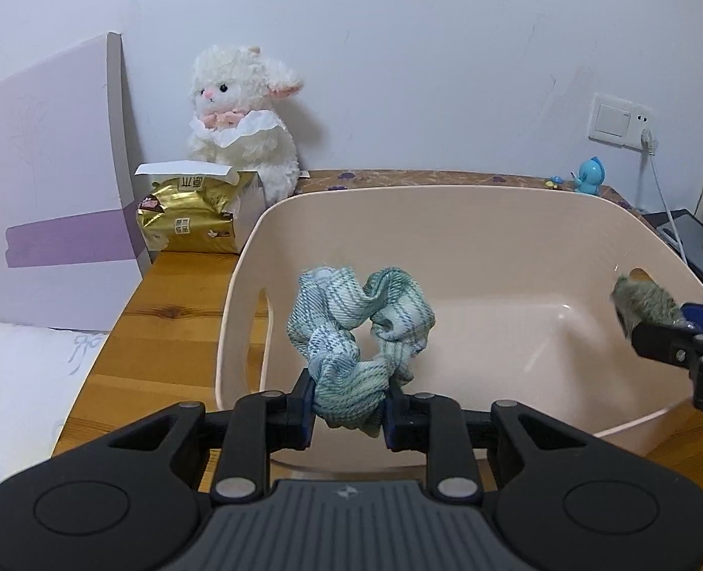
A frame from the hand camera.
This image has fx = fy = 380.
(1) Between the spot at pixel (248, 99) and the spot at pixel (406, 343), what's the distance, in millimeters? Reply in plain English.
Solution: The spot at pixel (248, 99) and the spot at pixel (406, 343) sit about 413 millimeters from each other.
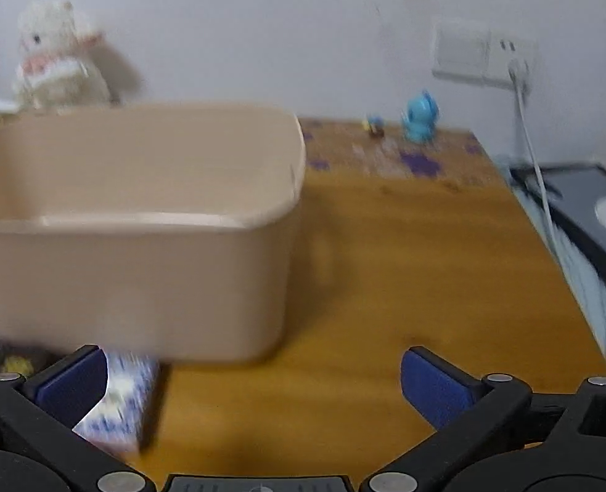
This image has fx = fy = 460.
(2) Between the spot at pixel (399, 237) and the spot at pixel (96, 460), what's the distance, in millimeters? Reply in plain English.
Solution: The spot at pixel (399, 237) and the spot at pixel (96, 460) sit about 394 millimeters from each other.
